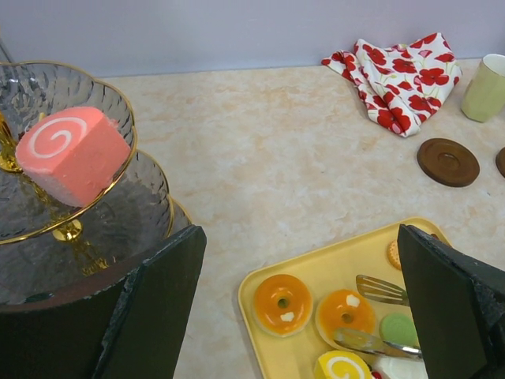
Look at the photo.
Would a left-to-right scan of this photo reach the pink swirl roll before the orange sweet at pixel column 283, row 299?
yes
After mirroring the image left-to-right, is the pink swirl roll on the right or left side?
right
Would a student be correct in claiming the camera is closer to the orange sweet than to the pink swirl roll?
no
